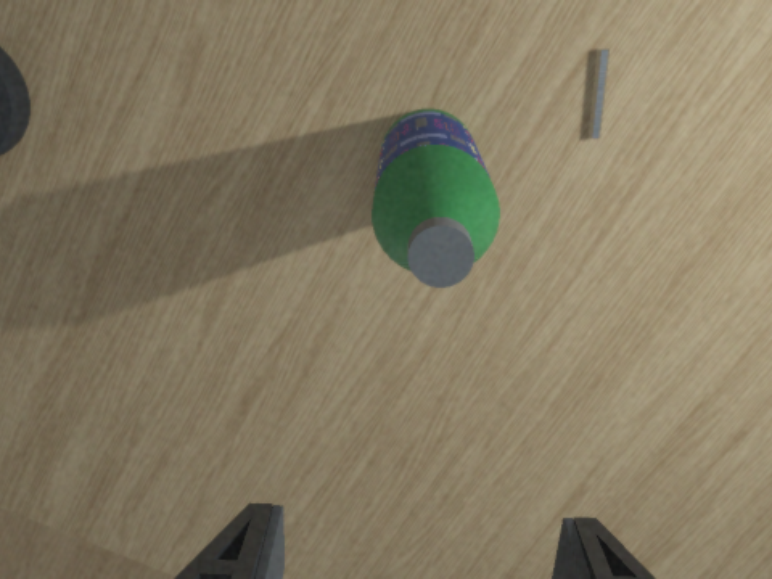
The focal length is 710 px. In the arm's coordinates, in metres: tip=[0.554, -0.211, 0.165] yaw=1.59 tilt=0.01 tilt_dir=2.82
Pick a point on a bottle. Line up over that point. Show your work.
Bottle: pixel (433, 198)
Where the gripper would land: (413, 255)
Error right in the image: about 0.009 m
Error up in the image: about 0.018 m
Image right, in the arm's axes = (cos(yaw), sin(yaw)) = (cos(1.59), sin(1.59)) = (-0.019, 1.000)
Image up, in the arm's axes = (-sin(yaw), cos(yaw)) = (-1.000, -0.019)
Move = error right * image right + error up * image up = 0.009 * (-0.019, 1.000) + 0.018 * (-1.000, -0.019) = (-0.018, 0.009) m
New position = tip + move = (0.554, -0.211) + (-0.018, 0.009) = (0.536, -0.202) m
Length of the move = sqrt((-0.018)^2 + 0.009^2) = 0.02012 m
Lined up before moving (within 0.02 m)? 0.02012 >= 0.02, so no
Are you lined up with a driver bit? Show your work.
Driver bit: pixel (599, 92)
Where the gripper would land: (413, 255)
Error right in the image: about 0.126 m
Error up in the image: about 0.051 m
Image right, in the arm's axes = (cos(yaw), sin(yaw)) = (cos(1.59), sin(1.59)) = (-0.019, 1.000)
Image up, in the arm's axes = (-sin(yaw), cos(yaw)) = (-1.000, -0.019)
Move = error right * image right + error up * image up = 0.126 * (-0.019, 1.000) + 0.051 * (-1.000, -0.019) = (-0.053, 0.125) m
New position = tip + move = (0.554, -0.211) + (-0.053, 0.125) = (0.501, -0.086) m
Length of the move = sqrt((-0.053)^2 + 0.125^2) = 0.136 m
Lined up (within 0.02 m)? 0.136 >= 0.02, so no
